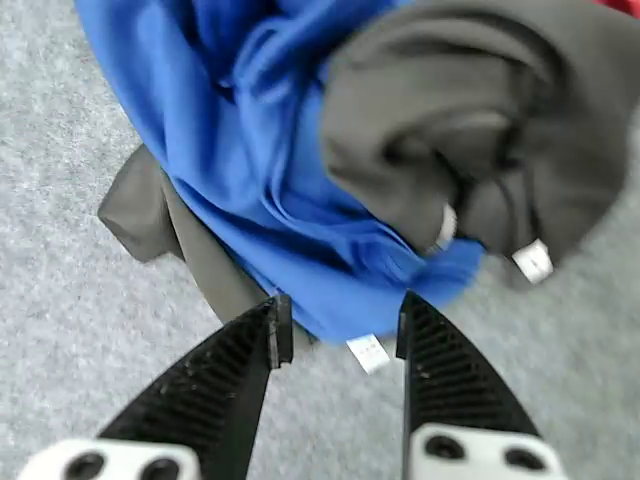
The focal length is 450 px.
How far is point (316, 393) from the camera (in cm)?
24.5
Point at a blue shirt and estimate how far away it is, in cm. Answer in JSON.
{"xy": [251, 181], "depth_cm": 19.7}
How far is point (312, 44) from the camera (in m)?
0.18
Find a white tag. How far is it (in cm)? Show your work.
Position in the image: (369, 352)
Edge pixels: (357, 359), (379, 343)
Span in pixels = sqrt((379 - 357)**2 + (359 - 343)**2) = 27 px
Actual span ~ 1.4 cm
Distance = focal length * actual span / span in pixels = 450 * 1.4 / 27 = 23.3 cm
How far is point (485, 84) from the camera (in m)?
0.16
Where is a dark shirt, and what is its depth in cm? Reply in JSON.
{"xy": [469, 129], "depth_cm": 17.1}
